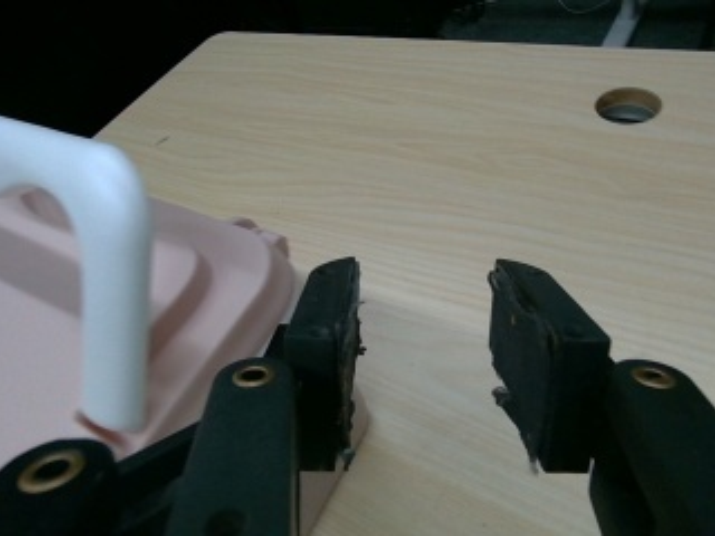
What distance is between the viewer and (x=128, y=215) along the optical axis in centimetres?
12.7

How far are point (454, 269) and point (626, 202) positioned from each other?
12.7 centimetres

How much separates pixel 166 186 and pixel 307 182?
150 mm

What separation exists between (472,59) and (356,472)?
0.400 meters

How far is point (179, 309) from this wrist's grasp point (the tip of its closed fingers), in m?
0.091

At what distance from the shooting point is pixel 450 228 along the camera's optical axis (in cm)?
35.0

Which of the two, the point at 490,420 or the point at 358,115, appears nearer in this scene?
the point at 490,420

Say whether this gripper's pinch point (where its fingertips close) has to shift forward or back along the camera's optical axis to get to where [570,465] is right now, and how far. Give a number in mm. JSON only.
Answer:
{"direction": "back", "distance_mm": 35}

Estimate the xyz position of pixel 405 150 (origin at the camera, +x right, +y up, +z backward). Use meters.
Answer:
(0.042, 0.101, -0.417)

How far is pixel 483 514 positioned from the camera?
0.767 ft

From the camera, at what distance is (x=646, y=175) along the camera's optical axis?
0.332m

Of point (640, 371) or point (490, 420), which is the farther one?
point (490, 420)

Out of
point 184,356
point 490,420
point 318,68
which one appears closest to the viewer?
point 184,356

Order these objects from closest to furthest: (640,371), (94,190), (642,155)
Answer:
1. (640,371)
2. (94,190)
3. (642,155)

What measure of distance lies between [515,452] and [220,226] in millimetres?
183

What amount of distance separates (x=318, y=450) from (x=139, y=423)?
0.078 m

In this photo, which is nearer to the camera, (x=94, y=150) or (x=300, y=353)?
(x=300, y=353)

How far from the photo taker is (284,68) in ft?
1.848

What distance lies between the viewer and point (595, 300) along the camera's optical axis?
0.936 feet

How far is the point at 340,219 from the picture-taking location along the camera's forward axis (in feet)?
1.265

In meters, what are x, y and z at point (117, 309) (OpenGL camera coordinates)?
(-0.064, -0.011, -0.133)

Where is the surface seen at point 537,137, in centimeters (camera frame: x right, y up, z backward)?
(14.6, 10.6, -38.4)

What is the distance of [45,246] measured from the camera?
0.209 meters

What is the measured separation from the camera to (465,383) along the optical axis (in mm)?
277

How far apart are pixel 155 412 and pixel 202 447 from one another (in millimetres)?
96

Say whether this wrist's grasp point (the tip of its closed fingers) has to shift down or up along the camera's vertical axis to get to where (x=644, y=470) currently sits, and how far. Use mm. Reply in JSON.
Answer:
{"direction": "down", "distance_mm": 18}

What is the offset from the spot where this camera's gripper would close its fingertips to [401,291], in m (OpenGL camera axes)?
(0.015, -0.009, -0.216)
